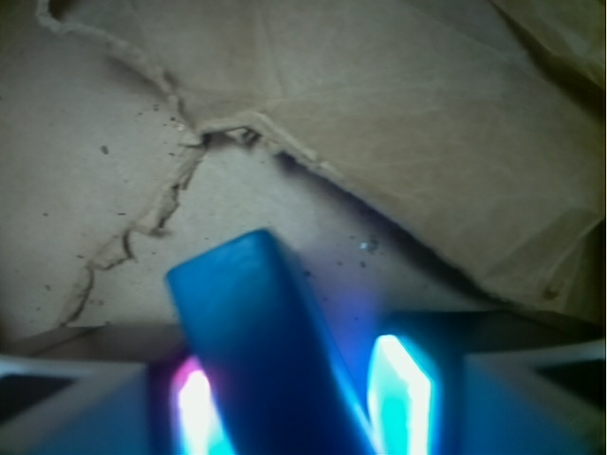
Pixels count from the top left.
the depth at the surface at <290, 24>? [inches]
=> 3.1
